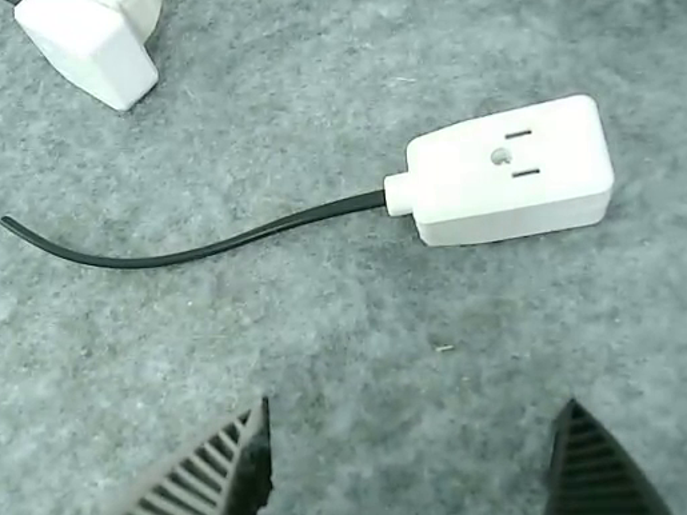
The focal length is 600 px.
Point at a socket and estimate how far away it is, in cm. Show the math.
Pixel: (506, 172)
Edge pixels: (386, 205), (609, 153)
Apparent size = √((609 - 386)² + (205 - 153)²) = 229 px
Actual size ≈ 5.7 cm
Distance = focal length × actual size / apparent size = 600 × 5.7 / 229 = 14.9 cm
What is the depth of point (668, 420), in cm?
14.2
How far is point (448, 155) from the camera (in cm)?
16.1
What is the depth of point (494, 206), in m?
0.15
